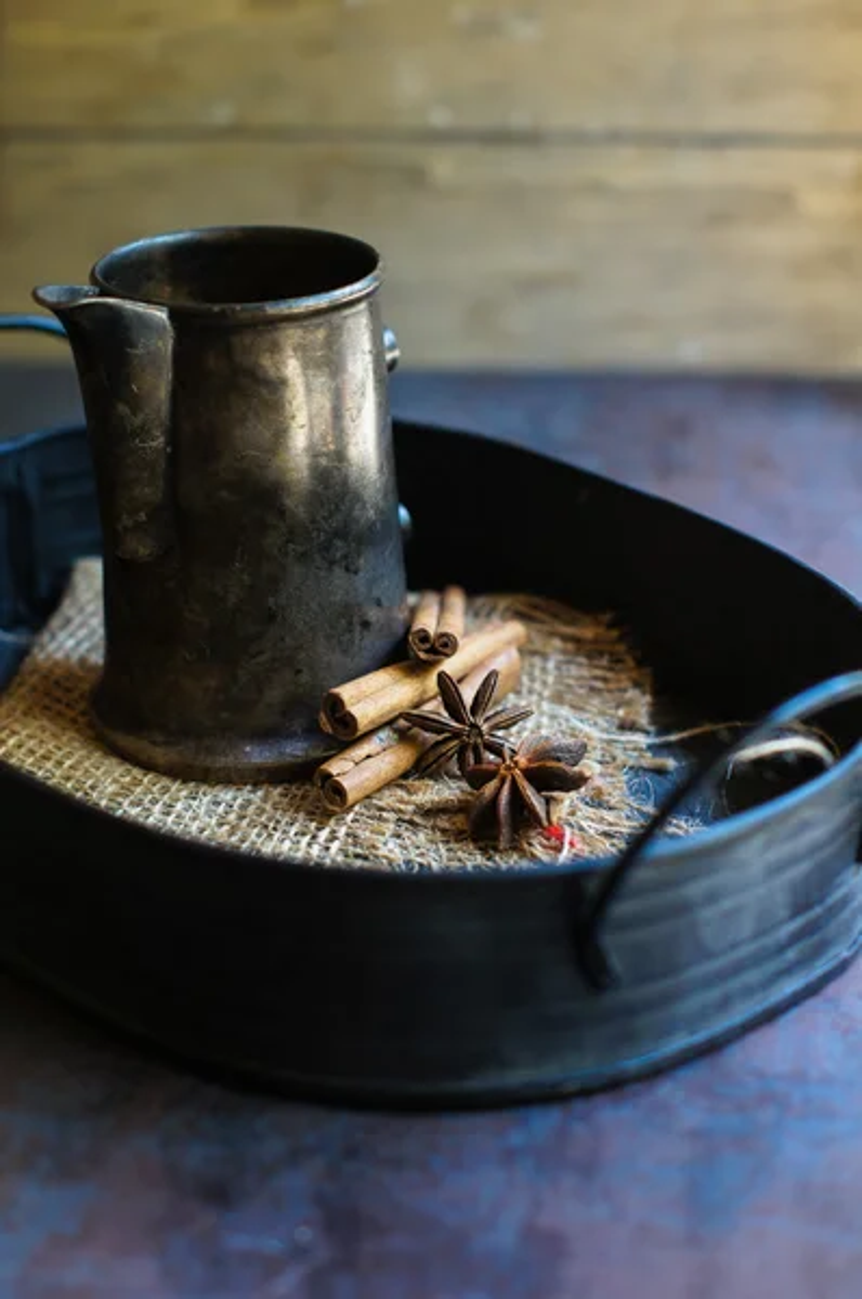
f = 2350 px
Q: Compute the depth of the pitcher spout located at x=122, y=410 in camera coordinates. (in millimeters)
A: The camera is 562 millimeters from the pitcher spout located at x=122, y=410.
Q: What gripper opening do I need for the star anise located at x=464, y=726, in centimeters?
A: My estimate is 3.3 centimeters.
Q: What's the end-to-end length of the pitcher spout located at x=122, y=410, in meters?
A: It measures roughly 0.066 meters.
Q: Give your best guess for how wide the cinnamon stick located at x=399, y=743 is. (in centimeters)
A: It's about 1.2 centimeters across.
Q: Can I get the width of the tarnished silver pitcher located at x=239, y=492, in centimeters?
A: Roughly 7.3 centimeters.
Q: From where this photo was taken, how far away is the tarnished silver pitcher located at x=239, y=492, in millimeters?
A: Estimated at 570 millimeters.
